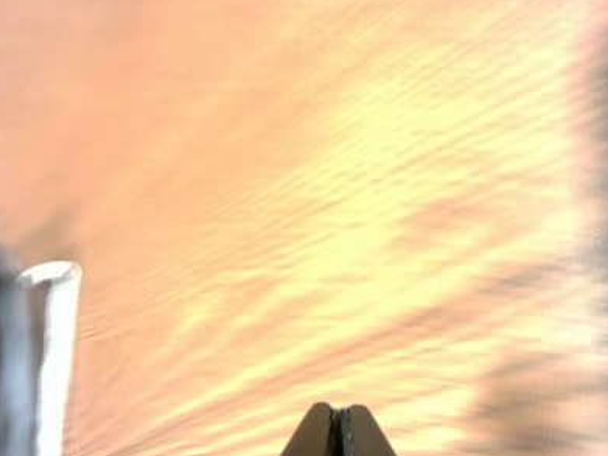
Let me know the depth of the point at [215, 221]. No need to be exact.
I'd estimate 22 centimeters.
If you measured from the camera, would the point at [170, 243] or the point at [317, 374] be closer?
The nearer one is the point at [317, 374].
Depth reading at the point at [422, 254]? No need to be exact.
Looks like 14 centimeters.
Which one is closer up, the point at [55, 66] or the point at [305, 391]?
Looks like the point at [305, 391].
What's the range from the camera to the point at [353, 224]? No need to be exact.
Roughly 16 centimeters from the viewpoint.
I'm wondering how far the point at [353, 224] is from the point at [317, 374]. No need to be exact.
Approximately 5 centimeters.
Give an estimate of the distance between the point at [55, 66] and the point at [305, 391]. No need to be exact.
Somewhere around 38 centimeters.
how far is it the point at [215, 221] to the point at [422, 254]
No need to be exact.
roughly 11 centimeters
